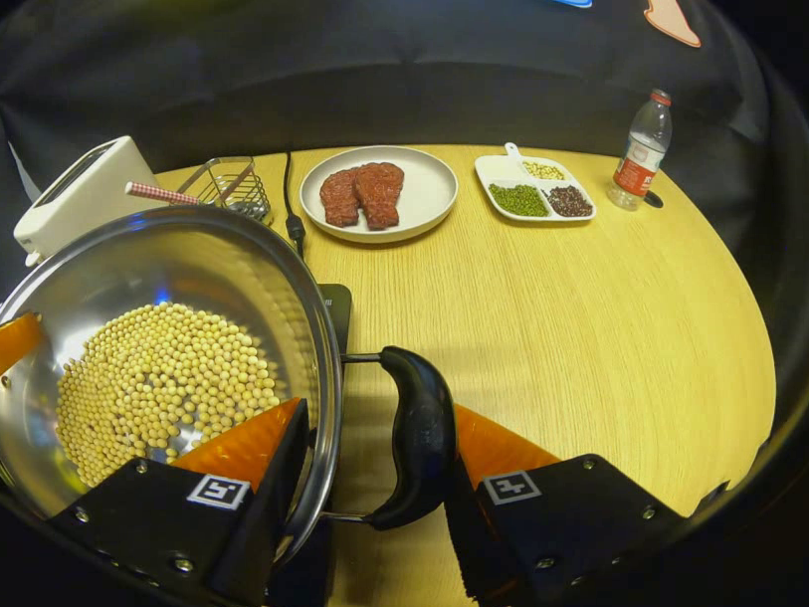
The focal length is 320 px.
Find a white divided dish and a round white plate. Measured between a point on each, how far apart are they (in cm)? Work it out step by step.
White divided dish: pixel (501, 169), depth ~ 42.6 cm
Round white plate: pixel (430, 186), depth ~ 42.0 cm
Difference across the image ~ 12.2 cm
Depth difference = 42.6 - 42.0 = 0.6 cm
Total distance = sqrt(difference across the image**2 + depth difference**2) = sqrt(12.2**2 + 0.6**2) = 12.2 cm
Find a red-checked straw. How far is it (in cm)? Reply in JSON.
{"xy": [146, 191], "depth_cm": 25.4}
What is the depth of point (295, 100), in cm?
44.2
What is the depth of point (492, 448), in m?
0.09
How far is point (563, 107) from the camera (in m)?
0.40
